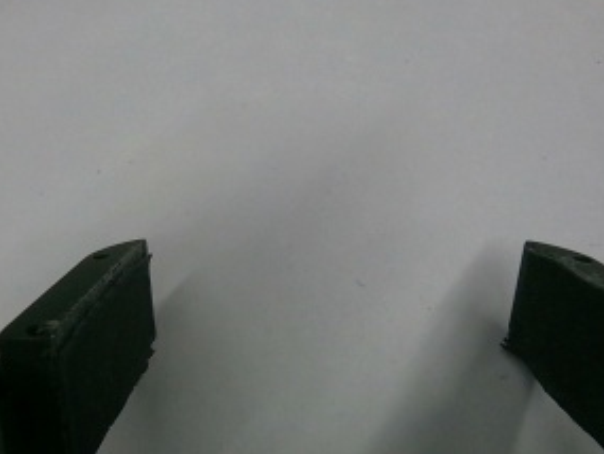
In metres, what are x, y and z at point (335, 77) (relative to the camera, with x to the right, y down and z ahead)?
(0.011, -0.047, 0.147)

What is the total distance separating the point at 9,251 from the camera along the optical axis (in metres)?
0.118

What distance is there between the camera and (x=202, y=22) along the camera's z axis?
158 millimetres

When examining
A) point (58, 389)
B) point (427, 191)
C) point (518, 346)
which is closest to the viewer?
point (58, 389)

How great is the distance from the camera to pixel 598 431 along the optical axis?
7.1 cm

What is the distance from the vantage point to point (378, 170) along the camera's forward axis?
13.0cm

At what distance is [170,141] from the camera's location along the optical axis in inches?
5.30

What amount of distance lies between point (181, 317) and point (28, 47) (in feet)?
0.362

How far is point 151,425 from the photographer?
9.9cm

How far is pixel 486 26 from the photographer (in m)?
0.158

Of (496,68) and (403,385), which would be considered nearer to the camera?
(403,385)

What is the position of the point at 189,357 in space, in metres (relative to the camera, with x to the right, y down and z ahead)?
(-0.026, 0.030, 0.106)

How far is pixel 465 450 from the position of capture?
0.098m

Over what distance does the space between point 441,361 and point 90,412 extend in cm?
7.5

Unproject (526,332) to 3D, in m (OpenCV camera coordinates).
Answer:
(0.046, 0.021, 0.094)

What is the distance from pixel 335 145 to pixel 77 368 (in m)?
0.093

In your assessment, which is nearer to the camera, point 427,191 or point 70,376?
point 70,376

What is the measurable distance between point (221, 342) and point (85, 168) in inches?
2.56

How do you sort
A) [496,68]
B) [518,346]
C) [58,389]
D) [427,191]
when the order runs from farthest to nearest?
[496,68]
[427,191]
[518,346]
[58,389]

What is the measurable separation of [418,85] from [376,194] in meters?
0.043

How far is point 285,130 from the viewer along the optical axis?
0.137 m

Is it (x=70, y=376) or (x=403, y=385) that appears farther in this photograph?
(x=403, y=385)

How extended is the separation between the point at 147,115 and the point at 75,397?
0.096 meters
